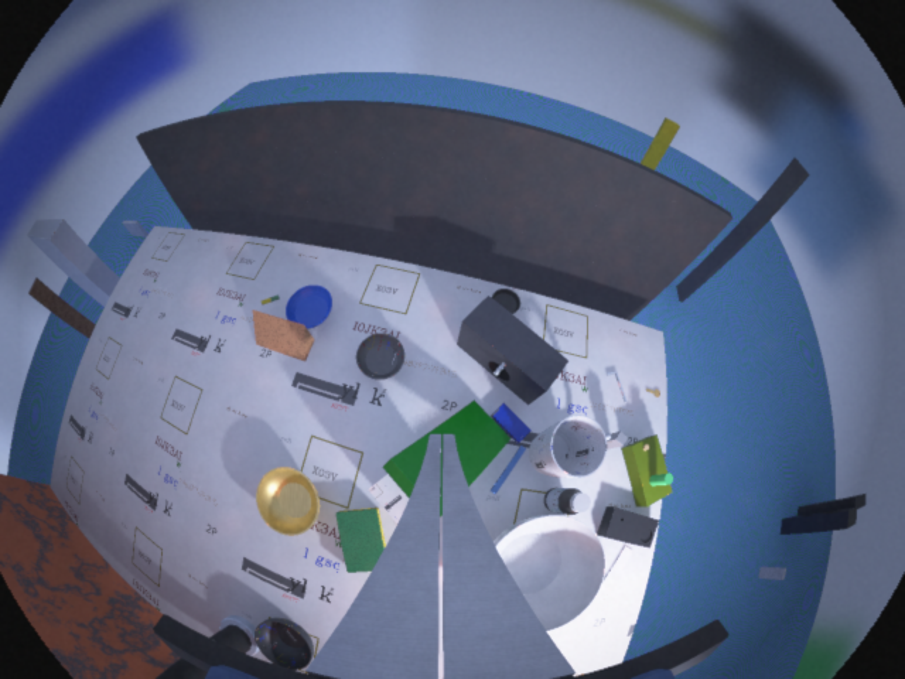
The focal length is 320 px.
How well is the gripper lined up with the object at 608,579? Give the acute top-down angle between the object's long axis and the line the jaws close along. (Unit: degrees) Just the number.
53
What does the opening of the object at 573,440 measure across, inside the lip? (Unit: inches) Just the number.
3.5
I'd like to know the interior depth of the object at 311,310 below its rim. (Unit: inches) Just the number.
0.7
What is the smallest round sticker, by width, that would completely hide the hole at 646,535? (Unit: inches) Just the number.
1.2
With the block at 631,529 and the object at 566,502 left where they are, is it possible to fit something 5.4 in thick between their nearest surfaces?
no
